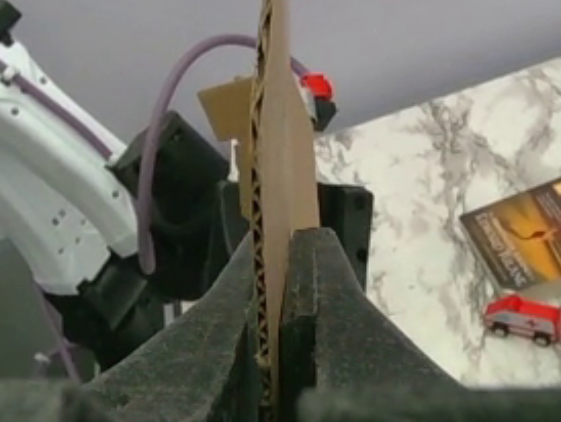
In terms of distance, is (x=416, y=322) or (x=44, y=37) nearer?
(x=416, y=322)

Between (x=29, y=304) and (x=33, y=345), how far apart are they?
6.5 cm

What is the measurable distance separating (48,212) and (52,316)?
0.783 feet

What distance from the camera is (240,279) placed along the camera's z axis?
0.113 meters

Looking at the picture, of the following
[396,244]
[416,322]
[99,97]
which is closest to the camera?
[416,322]

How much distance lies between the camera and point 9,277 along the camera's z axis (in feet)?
3.309

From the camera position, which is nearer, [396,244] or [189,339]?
[189,339]

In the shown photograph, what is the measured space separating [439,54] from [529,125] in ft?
0.523

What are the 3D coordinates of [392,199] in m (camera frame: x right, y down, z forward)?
(0.126, -0.014, 0.908)

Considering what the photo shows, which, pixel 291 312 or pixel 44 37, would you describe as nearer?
pixel 291 312

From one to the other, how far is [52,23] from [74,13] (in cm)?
2.9

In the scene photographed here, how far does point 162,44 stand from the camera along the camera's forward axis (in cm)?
94.3

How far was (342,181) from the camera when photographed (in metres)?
0.953

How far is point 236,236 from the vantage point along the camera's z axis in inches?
18.82

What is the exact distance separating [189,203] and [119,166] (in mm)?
61

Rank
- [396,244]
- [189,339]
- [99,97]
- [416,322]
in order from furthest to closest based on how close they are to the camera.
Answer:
[99,97], [396,244], [416,322], [189,339]

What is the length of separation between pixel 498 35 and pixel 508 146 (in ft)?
0.580

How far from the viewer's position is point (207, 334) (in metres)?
0.093

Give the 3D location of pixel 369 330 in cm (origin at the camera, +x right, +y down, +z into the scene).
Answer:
(1.0, 1.3, 9.3)

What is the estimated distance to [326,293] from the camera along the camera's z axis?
0.106m

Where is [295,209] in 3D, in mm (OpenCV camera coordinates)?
(3, 0, 141)

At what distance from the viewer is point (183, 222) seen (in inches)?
22.59

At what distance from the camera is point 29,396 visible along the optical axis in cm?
3.5
